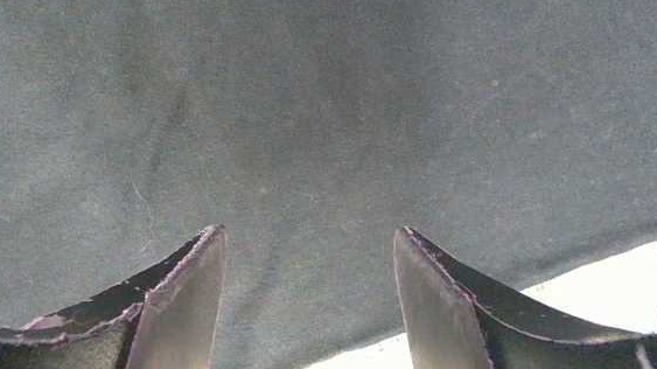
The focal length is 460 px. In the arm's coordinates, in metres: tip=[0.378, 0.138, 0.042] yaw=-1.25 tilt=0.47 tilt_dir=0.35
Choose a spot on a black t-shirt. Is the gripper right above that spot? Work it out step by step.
Black t-shirt: pixel (309, 69)
Where the gripper would land: (310, 197)
Gap right in the image ≈ 0.001 m
Gap up in the image ≈ 0.049 m
Image right, in the arm's axes = (cos(yaw), sin(yaw)) = (cos(-1.25), sin(-1.25)) = (0.315, -0.949)
Image up, in the arm's axes = (-sin(yaw), cos(yaw)) = (0.949, 0.315)
Move = gap right × image right + gap up × image up = 0.001 × (0.315, -0.949) + 0.049 × (0.949, 0.315) = (0.047, 0.014) m
Goal = tip + move = (0.378, 0.138) + (0.047, 0.014) = (0.425, 0.152) m
Distance to move = √(0.047² + 0.014²) = 0.049 m
Lined up (within 0.02 m)? 0.049 ≥ 0.02, so no
